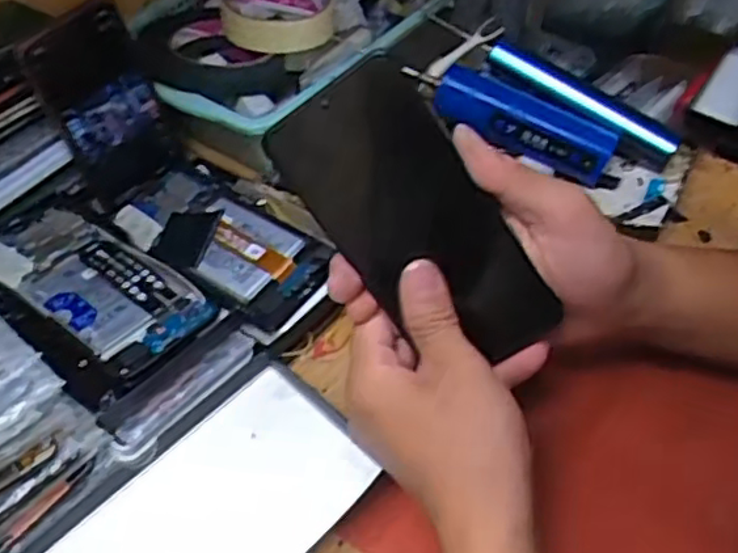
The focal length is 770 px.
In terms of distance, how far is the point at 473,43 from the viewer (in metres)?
0.57

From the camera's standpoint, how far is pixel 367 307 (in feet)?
1.23

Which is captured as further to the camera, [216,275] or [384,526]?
[216,275]

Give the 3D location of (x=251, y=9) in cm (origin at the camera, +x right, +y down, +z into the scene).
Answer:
(-9.0, -20.3, 60.0)

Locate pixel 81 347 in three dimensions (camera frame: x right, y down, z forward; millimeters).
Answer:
(-164, 41, 438)

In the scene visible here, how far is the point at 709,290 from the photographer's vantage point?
1.278 feet

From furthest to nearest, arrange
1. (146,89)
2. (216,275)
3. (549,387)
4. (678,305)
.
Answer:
(146,89)
(216,275)
(549,387)
(678,305)

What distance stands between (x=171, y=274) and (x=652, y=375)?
0.29 metres

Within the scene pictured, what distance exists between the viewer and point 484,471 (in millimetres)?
314

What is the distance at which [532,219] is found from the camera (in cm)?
35.5

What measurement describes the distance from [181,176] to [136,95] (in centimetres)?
6.2

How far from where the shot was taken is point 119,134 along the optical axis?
20.83 inches

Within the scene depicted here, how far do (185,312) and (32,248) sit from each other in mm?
115

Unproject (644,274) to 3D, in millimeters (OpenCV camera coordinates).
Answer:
(132, -1, 370)

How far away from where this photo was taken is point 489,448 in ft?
1.04

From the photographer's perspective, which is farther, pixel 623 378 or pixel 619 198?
pixel 619 198

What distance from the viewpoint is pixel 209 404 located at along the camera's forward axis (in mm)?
427

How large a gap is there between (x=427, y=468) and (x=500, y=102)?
0.30 meters

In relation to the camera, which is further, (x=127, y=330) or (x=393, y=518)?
(x=127, y=330)

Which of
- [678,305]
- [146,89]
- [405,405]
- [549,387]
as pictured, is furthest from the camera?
[146,89]

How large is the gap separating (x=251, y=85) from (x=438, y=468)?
33.8 cm

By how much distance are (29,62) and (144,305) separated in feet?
0.56

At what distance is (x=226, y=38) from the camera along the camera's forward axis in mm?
598
